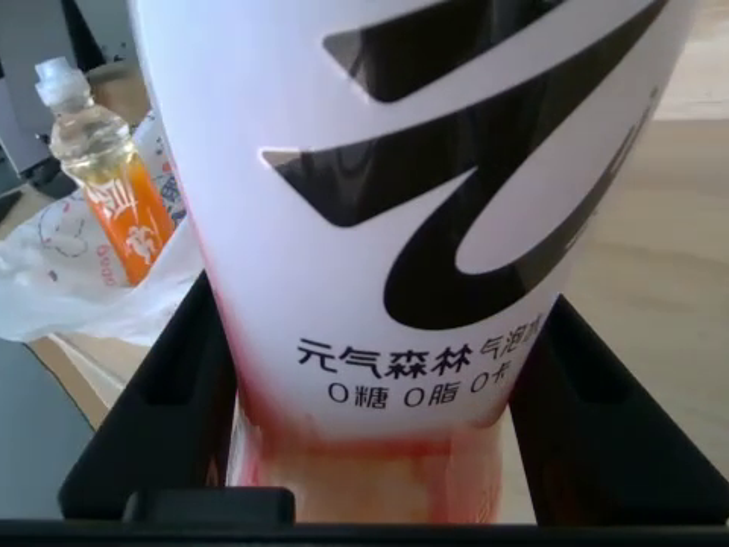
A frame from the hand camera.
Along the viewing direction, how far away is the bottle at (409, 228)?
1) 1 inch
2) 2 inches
2) 2 inches
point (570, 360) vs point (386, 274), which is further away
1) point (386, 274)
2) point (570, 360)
2) point (570, 360)
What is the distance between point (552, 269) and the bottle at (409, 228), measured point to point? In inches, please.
1 inch.
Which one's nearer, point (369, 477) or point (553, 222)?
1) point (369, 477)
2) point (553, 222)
2) point (553, 222)
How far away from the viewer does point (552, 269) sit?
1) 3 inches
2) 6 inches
1) 3 inches
